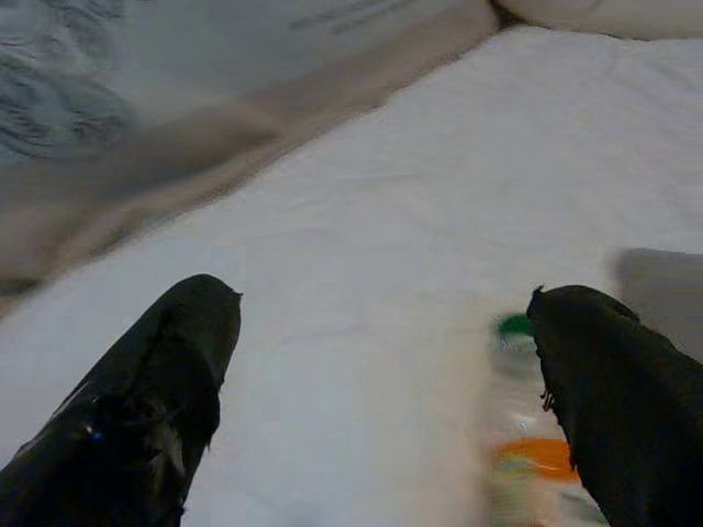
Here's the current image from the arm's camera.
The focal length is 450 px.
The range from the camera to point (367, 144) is 521 millimetres.
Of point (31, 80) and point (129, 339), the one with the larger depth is point (31, 80).
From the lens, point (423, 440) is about 246 millimetres away.
